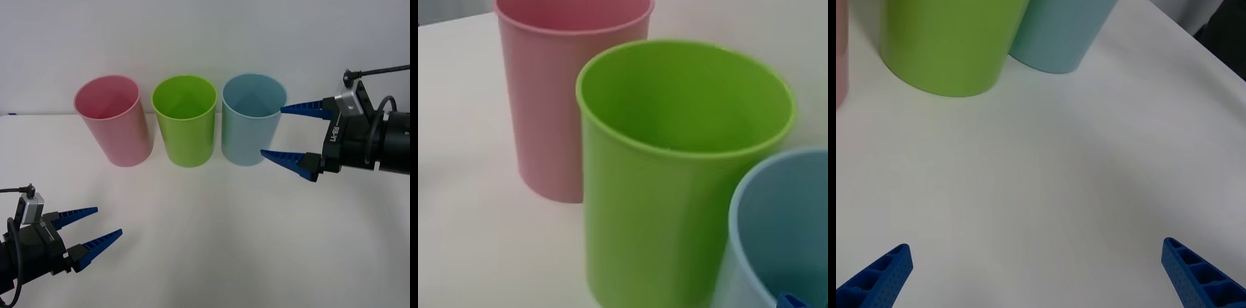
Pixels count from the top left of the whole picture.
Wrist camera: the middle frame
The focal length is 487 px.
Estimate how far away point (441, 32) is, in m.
0.942
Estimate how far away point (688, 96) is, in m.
0.445
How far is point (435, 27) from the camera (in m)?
0.957
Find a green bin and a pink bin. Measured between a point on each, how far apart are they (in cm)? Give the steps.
Green bin: pixel (676, 185), depth ≈ 33.4 cm
Pink bin: pixel (566, 80), depth ≈ 46.2 cm
Gap across the image ≈ 12.8 cm
Depth gap = 46.2 − 33.4 = 12.8 cm
Total distance = √(gap across the image² + depth gap²) = √(12.8² + 12.8²) = 18.1 cm
